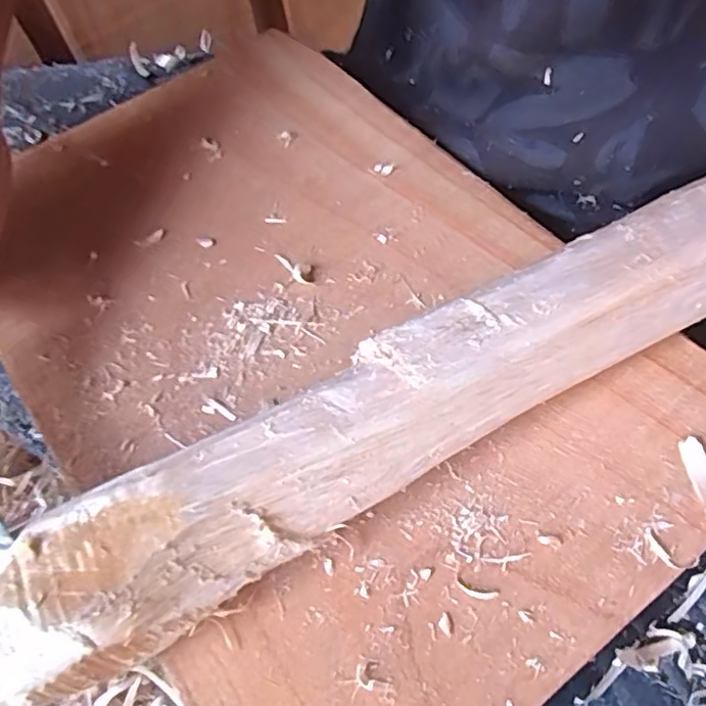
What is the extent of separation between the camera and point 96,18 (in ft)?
1.44

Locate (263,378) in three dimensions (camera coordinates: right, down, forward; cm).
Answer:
(-3.2, 1.0, 23.5)

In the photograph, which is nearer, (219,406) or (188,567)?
(188,567)

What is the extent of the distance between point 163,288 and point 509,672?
0.19 metres

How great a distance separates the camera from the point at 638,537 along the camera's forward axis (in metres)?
0.18

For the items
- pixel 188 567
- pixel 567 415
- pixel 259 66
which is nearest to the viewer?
pixel 188 567

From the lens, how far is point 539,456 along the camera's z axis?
0.666 feet

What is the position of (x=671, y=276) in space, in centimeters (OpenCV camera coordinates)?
(10.3, -2.4, 19.9)

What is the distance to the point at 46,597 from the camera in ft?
0.54

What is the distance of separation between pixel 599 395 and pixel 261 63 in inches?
9.51

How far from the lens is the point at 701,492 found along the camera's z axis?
0.611 ft

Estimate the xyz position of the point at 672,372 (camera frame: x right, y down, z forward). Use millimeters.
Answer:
(112, 7, 213)

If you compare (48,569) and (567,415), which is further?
(567,415)

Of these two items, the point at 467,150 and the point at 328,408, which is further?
the point at 467,150

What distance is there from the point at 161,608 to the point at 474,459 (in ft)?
0.34

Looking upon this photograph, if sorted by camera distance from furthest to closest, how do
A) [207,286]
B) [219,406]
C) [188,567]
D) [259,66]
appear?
[259,66], [207,286], [219,406], [188,567]

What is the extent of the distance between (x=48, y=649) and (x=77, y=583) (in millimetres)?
16

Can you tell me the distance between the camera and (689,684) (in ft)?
0.57

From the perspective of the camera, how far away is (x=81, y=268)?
0.913 feet

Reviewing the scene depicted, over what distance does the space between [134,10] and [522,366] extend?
0.40 meters

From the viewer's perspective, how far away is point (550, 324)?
7.66 inches

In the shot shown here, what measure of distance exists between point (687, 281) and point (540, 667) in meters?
0.13

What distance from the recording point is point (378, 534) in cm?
19.5
